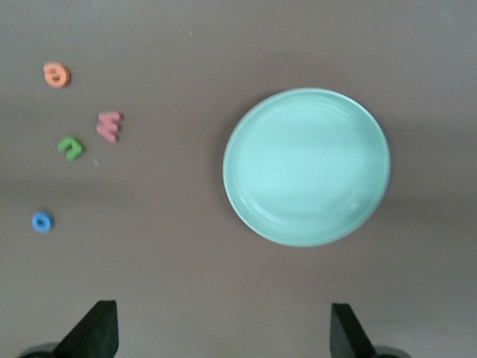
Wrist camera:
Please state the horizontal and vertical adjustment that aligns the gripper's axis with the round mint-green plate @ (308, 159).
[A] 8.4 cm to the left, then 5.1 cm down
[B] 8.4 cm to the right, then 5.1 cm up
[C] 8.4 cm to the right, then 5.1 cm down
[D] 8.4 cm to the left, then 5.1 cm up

B

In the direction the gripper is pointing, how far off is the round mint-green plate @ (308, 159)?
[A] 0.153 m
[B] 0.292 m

B

